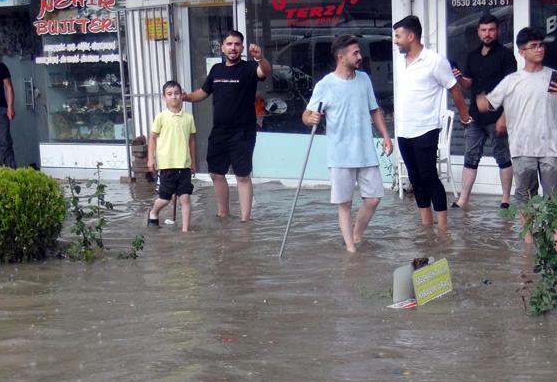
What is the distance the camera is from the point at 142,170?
14.9m

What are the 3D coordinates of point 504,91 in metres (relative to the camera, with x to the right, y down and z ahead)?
(1.82, -0.80, 9.20)

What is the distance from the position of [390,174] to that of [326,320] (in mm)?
5872

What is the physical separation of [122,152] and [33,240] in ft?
19.9

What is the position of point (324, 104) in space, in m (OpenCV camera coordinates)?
(0.37, -0.71, 9.31)

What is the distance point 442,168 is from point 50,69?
639 centimetres

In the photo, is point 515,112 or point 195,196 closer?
point 515,112

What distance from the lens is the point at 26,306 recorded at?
793 cm

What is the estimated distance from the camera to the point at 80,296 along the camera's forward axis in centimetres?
818

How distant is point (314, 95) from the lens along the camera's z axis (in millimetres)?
9399

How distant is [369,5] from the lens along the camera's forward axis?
12896mm

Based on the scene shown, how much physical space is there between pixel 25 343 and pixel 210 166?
4531 mm

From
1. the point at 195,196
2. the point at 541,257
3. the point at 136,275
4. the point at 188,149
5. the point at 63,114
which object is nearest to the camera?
the point at 541,257

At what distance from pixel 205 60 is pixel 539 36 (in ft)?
20.9

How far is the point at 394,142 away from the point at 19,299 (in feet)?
18.8

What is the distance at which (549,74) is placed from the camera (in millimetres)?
9069

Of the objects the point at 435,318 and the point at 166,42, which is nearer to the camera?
the point at 435,318

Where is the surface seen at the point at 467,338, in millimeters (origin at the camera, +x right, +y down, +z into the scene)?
(1108, 864, 6663)

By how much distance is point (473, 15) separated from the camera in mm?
12225

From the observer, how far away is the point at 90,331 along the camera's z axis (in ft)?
23.5

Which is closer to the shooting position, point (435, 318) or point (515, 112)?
point (435, 318)

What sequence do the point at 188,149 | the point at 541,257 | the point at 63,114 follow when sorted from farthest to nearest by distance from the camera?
the point at 63,114 > the point at 188,149 > the point at 541,257

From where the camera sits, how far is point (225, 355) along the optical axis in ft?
21.3
